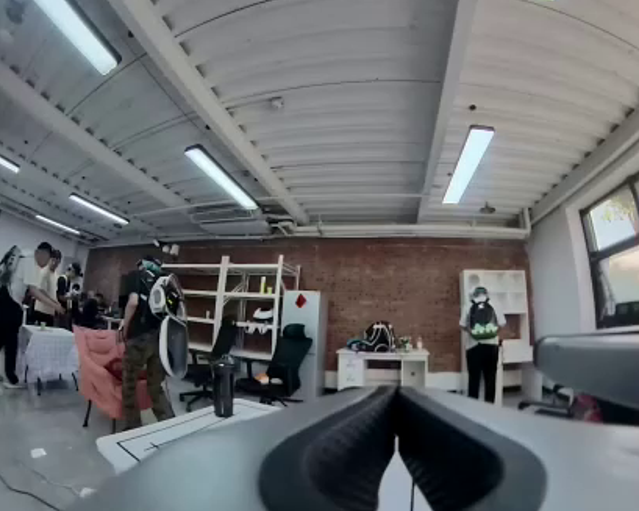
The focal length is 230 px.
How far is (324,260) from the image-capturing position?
12.701 feet

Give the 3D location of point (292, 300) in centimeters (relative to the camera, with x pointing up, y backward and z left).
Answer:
(-59.9, -318.6, 36.4)

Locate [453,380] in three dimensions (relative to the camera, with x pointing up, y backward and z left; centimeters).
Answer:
(-182.4, -270.8, -183.1)

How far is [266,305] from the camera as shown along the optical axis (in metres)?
3.77

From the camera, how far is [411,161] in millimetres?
2352

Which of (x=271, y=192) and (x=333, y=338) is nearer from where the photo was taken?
(x=271, y=192)

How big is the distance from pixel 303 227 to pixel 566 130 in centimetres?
351.4

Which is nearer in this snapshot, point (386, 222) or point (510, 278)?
point (510, 278)

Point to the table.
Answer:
[149,435]

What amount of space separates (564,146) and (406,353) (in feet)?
9.87

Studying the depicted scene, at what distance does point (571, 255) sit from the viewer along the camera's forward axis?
1.81 metres

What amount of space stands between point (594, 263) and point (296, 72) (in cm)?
376.2

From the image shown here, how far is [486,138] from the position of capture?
137.3 cm

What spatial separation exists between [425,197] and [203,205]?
3193 millimetres

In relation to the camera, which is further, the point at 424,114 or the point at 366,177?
the point at 366,177

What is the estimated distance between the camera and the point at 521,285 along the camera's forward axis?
2553 millimetres

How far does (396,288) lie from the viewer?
339.5cm

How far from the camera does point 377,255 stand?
11.904 feet
